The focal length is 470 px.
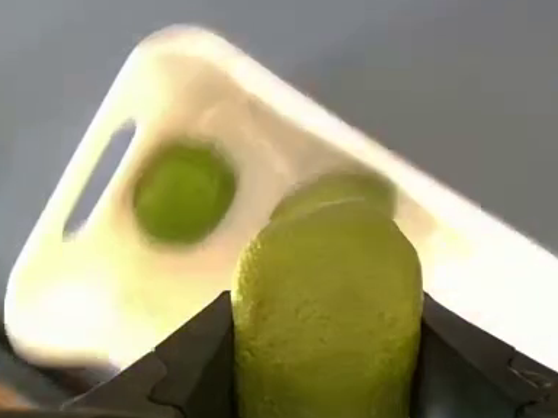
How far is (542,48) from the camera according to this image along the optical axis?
0.761ft

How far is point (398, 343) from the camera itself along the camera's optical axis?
3.20 inches

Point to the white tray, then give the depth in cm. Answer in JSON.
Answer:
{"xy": [532, 305], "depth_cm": 23.6}

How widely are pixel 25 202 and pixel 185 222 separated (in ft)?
0.393

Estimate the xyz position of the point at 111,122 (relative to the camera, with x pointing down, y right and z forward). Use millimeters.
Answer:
(-46, -91, 255)

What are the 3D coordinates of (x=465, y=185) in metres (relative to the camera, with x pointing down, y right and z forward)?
(-0.012, 0.094, 0.238)

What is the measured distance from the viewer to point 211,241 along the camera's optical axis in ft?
0.827

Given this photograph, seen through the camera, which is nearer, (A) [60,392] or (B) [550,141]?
(B) [550,141]

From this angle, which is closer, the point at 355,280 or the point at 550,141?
the point at 355,280

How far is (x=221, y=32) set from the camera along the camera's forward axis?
24.8 centimetres

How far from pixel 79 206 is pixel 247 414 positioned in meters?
0.214

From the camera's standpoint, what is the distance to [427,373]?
8.4 centimetres

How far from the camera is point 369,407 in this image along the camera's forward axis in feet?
0.266

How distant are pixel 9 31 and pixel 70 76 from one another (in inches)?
1.68

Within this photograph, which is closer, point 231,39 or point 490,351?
point 490,351

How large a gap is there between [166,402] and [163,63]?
0.219 m

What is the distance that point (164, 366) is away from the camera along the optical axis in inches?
2.68

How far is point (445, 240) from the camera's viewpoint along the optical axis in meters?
0.238
